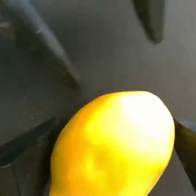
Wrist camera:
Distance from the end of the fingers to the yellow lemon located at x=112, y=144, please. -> 1.5 in
